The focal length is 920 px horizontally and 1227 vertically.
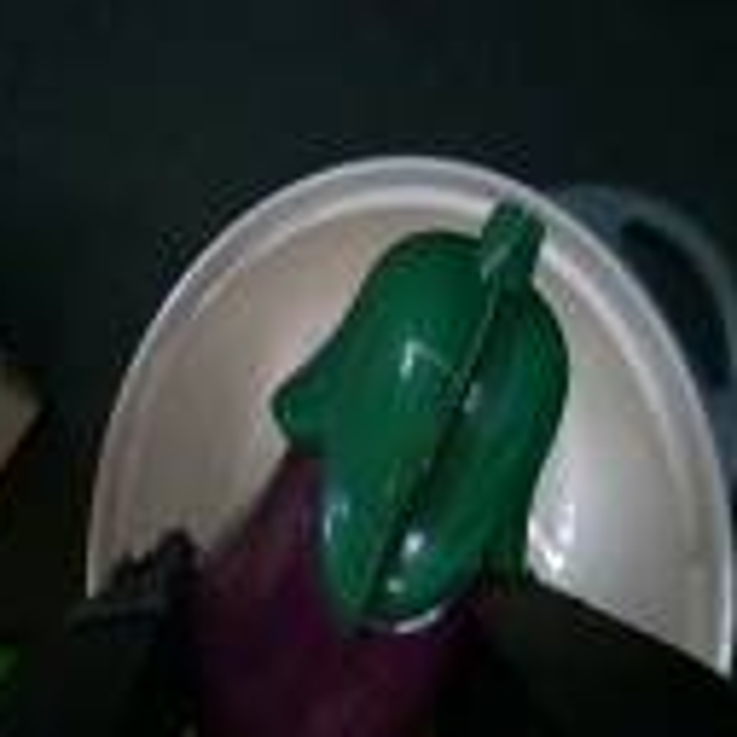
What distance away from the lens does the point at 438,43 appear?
0.20 metres

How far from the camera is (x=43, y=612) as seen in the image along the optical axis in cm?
19.2

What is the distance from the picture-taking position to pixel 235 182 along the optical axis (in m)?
0.20

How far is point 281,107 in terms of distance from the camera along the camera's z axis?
8.01 inches

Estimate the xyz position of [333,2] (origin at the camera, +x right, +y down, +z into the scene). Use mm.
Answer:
(-8, -60, 206)

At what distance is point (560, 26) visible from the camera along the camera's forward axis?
206 millimetres

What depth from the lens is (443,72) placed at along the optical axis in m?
0.20

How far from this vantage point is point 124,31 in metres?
0.21

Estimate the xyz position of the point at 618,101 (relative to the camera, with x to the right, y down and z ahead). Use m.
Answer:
(0.052, -0.042, 0.205)

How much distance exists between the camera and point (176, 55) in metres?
0.20
